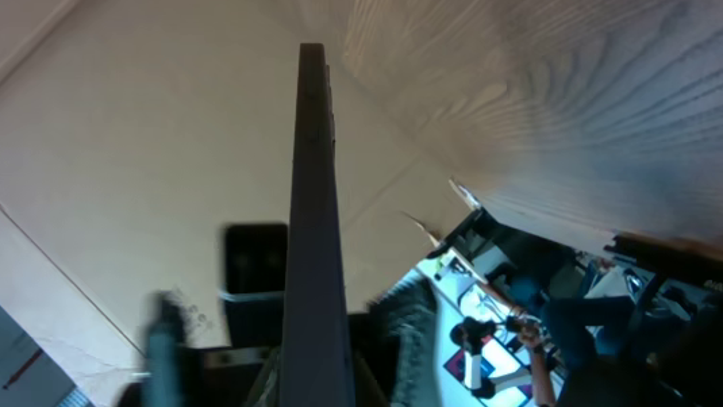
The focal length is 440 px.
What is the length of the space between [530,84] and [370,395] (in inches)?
13.03

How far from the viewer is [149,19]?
0.80 metres

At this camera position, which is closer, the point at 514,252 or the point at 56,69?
the point at 56,69

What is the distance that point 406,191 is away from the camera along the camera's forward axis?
2.785 ft

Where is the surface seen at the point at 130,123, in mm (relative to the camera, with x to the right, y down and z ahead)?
(-440, -152, 804)

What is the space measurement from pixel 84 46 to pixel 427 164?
68.4 centimetres

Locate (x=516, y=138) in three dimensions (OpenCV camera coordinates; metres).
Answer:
(0.156, -0.065, 0.455)

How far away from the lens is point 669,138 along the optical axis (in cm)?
27.5

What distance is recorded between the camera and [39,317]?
81.0 centimetres

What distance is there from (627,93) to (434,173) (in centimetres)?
57.8

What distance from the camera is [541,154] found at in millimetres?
439

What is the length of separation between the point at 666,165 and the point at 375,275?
603 mm

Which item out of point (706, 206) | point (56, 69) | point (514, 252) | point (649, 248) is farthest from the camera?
point (514, 252)

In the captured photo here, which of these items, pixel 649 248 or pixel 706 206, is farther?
pixel 649 248

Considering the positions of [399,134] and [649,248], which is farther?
[399,134]

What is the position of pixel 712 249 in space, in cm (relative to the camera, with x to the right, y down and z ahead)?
(25.7, 3.4, 33.8)

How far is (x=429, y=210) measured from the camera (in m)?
0.85

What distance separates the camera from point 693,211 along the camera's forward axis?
0.32m

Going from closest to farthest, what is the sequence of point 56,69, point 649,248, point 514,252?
point 649,248, point 56,69, point 514,252

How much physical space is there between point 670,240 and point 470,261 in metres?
3.29

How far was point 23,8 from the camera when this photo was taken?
647 millimetres

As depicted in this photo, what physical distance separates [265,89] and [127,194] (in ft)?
1.09

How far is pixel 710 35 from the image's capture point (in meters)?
0.20
